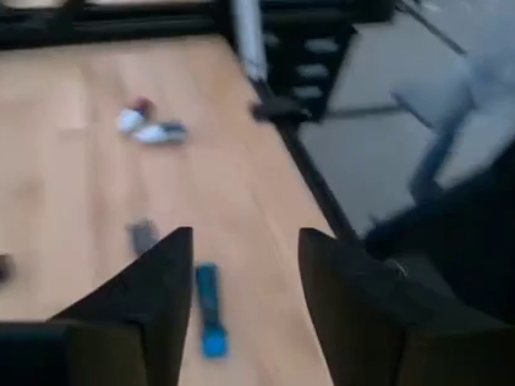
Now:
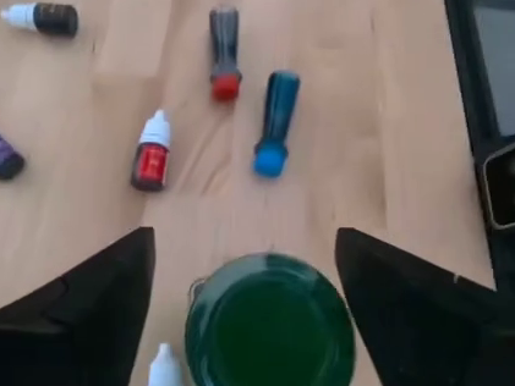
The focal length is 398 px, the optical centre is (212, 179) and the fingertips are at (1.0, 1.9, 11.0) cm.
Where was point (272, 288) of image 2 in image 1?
out of view
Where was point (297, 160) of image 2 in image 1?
[236, 334]
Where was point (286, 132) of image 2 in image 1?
[218, 314]
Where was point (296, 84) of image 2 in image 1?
[215, 272]
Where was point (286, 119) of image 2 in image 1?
[215, 302]
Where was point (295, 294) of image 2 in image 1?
out of view
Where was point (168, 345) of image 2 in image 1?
out of view
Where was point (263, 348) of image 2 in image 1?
out of view
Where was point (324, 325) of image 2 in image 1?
out of view
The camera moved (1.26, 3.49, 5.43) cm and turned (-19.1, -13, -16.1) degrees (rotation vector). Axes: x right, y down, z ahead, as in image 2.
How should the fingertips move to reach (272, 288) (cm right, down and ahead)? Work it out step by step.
In image 1: out of view, so can't triangulate
Estimated depth ≈ 10.6 cm
Right of the camera = (x - centre x) × depth / focal length = (272 - 212) × 10.6 / 398 = 1.6 cm
Down from the camera = (y - centre y) × depth / focal length = (288 - 179) × 10.6 / 398 = 2.9 cm
Offset = (right, down, depth) - fingertips = (1.6, 2.9, 10.6) - (1.0, 1.9, 11.0) = (0.6, 1.0, -0.4) cm
Between the fingers? yes
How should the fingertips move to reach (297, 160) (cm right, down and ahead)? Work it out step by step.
In image 1: (236, 334)
Lens distortion: small
Without the rotation = (236, 334) rotated by (19.1, 13, 16.1) degrees = (299, 210)
Disparity in y = 210 - 160 = 50 px
Pixels from centre = 210 - 179 = 31 px
Depth = (focal length × move down - pixels from centre × move ahead) / disparity = (398 × 3.49 - 31 × 5.43) / 50 = (1389.02 - 168.33) / 50 = 1220.69 / 50 = 24.4 cm
Right of the camera = (x - centre x) × depth / focal length = (297 - 212) × 24.4 / 398 = 5.2 cm
Down from the camera = (y - centre y) × depth / focal length = (160 - 179) × 24.4 / 398 = -1.2 cm
Offset = (right, down, depth) - fingertips = (5.2, -1.2, 24.4) - (1.0, 1.9, 11.0) = (4.2, -3.1, 13.4) cm
Between the fingers? no
